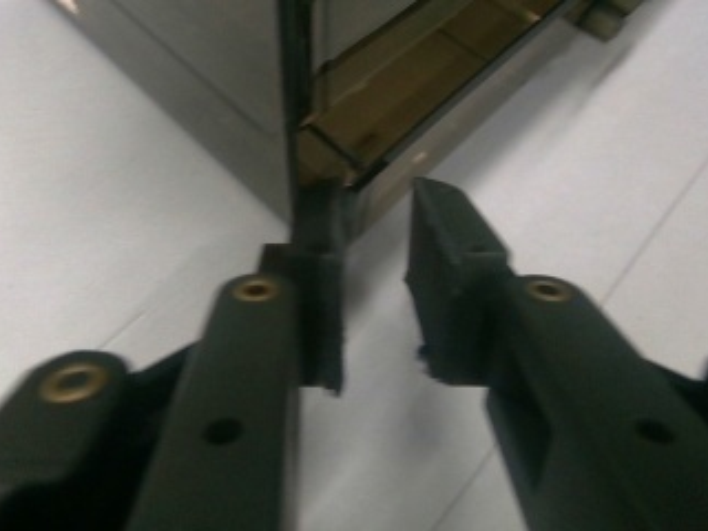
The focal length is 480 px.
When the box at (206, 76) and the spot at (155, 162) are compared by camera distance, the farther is the spot at (155, 162).
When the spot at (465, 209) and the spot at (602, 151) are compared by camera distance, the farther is the spot at (602, 151).
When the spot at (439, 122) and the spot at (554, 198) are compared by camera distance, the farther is the spot at (554, 198).
